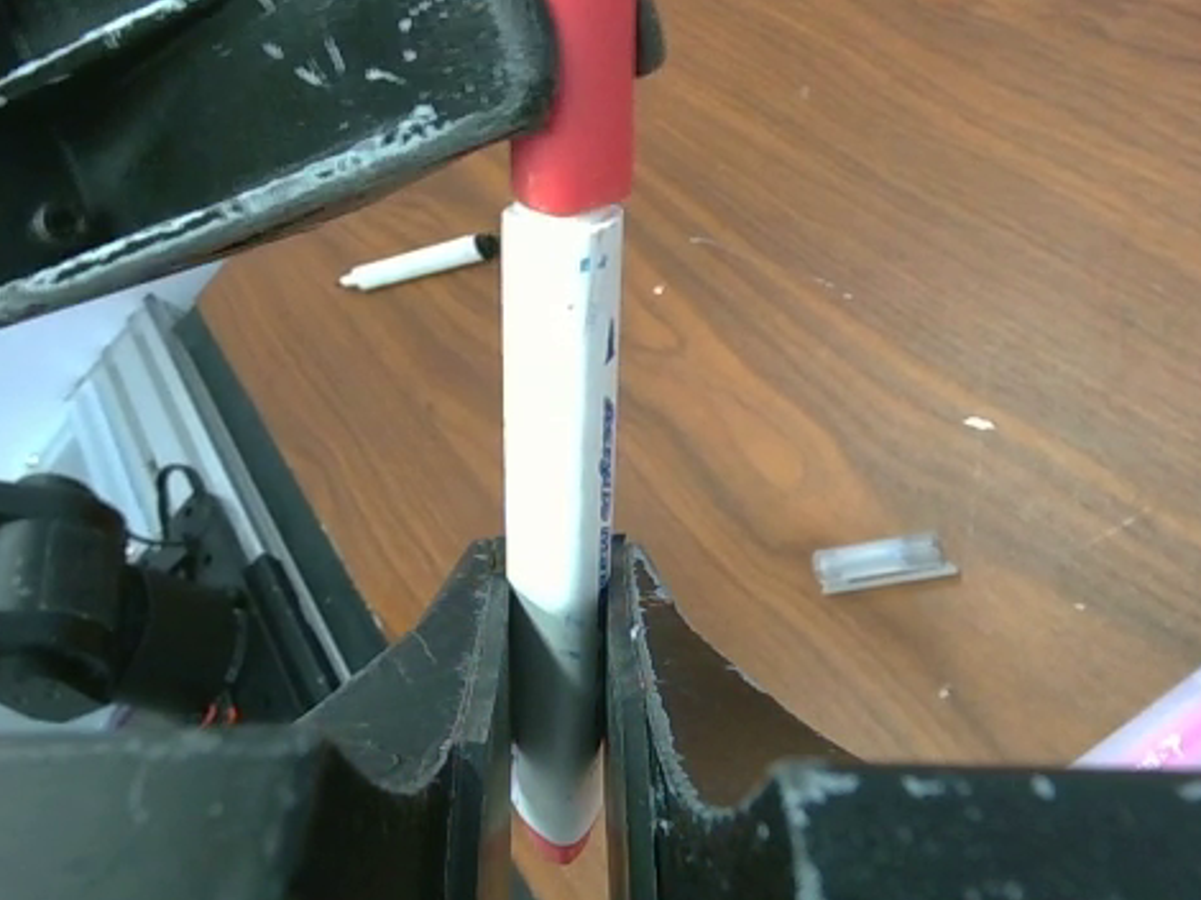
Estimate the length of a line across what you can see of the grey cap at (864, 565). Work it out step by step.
True size ~ 4.1 cm
Edge pixels: (816, 573), (943, 554)
Size in pixels = sqrt((943 - 816)**2 + (573 - 554)**2) = 128 px
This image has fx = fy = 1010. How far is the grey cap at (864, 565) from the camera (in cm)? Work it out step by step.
Depth = focal length * true size / size in pixels = 1010 * 4.1 / 128 = 32.4 cm
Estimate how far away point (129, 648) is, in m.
0.429
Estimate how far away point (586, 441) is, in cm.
10.9
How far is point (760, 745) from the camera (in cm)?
7.6
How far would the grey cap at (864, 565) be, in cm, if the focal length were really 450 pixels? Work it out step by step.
Depth = focal length * true size / size in pixels = 450 * 4.1 / 128 = 14.4 cm
